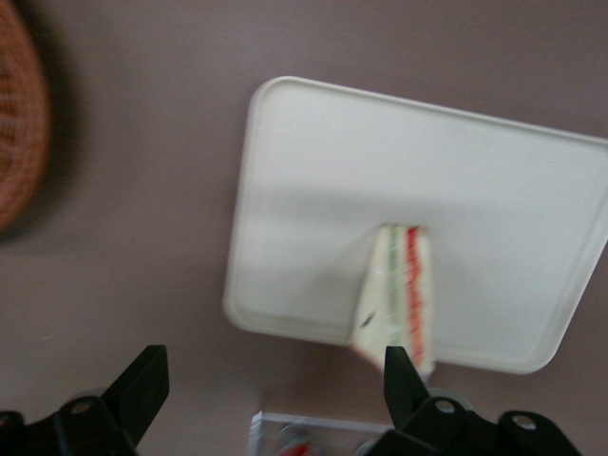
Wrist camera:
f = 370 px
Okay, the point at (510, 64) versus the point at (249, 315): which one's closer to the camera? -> point at (510, 64)
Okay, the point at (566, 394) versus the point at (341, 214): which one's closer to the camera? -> point at (341, 214)
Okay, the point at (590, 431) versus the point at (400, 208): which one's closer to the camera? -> point at (400, 208)
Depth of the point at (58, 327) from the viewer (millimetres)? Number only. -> 420
